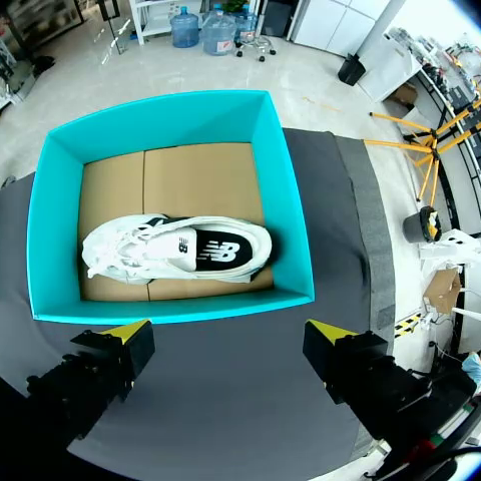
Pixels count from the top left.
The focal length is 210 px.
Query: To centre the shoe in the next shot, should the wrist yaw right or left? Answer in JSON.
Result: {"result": "left"}
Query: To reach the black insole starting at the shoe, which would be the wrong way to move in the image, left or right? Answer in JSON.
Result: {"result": "left"}
